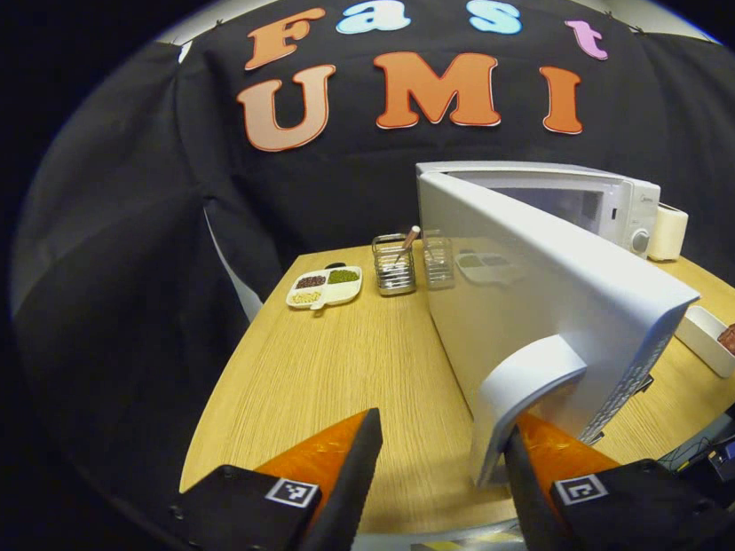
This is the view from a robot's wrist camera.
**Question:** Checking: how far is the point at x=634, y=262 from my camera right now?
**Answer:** 7.3 centimetres

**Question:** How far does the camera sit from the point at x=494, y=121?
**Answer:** 67.2 centimetres

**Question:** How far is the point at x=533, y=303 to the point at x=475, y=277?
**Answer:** 8.5 centimetres

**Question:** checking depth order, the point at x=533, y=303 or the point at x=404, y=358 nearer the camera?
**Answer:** the point at x=533, y=303

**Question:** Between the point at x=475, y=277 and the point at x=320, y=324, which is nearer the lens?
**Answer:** the point at x=475, y=277

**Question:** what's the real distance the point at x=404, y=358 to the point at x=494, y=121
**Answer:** 79.1 centimetres

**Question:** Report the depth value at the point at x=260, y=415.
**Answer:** 31.3 centimetres

